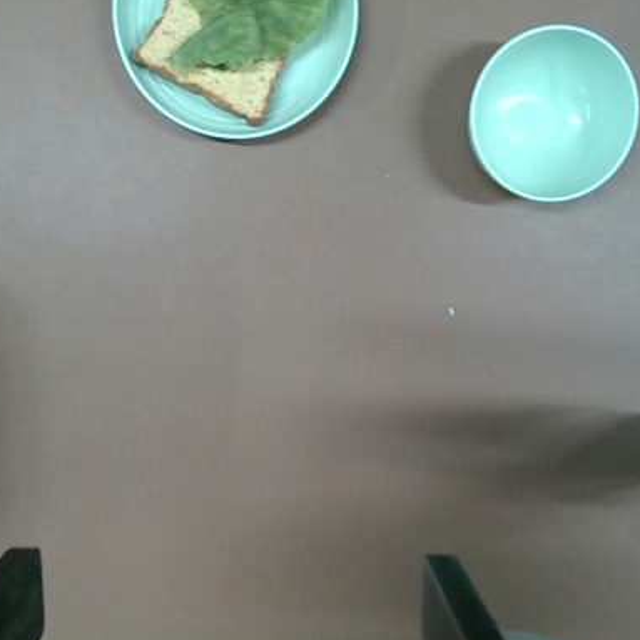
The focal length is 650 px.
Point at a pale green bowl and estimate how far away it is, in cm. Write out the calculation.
Pixel: (557, 99)
Opposite edges: (554, 25), (554, 201)
Size in pixels = 201 - 25 = 176 px
Actual size ≈ 13.7 cm
Distance from the camera = focal length × actual size / size in pixels = 650 × 13.7 / 176 = 50.6 cm
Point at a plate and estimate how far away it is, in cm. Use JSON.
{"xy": [314, 69], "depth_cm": 54.3}
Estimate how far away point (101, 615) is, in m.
0.63
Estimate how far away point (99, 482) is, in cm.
61.0
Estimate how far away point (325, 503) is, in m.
0.62
